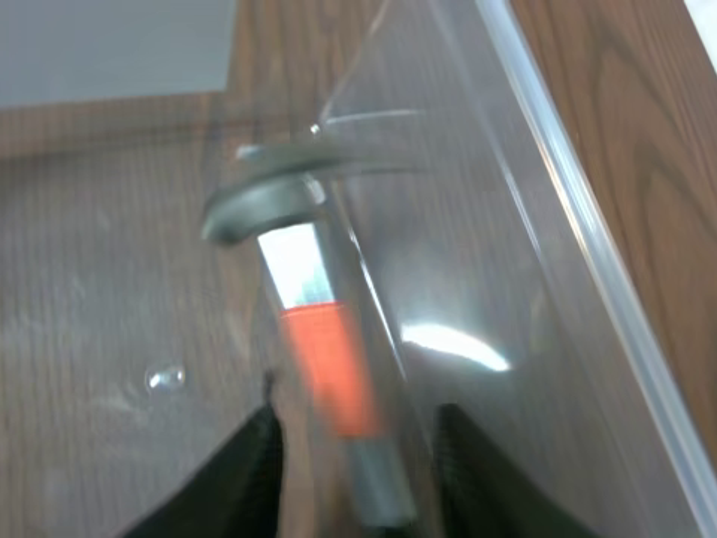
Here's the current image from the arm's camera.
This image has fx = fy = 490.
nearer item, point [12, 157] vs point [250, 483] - point [250, 483]
